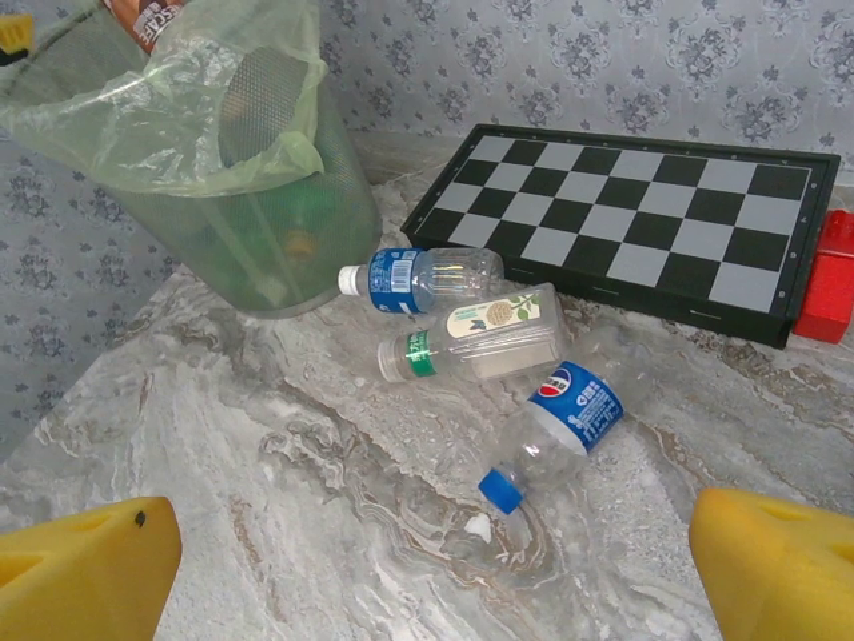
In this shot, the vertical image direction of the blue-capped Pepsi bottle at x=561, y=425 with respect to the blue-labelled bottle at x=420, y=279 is down.
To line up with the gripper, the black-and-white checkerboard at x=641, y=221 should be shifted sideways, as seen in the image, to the left.
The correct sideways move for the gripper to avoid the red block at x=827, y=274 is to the left.
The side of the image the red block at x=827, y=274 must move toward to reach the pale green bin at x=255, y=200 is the left.
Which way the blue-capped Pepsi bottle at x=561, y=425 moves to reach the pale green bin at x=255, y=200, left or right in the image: left.
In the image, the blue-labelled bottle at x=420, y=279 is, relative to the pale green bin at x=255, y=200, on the right.
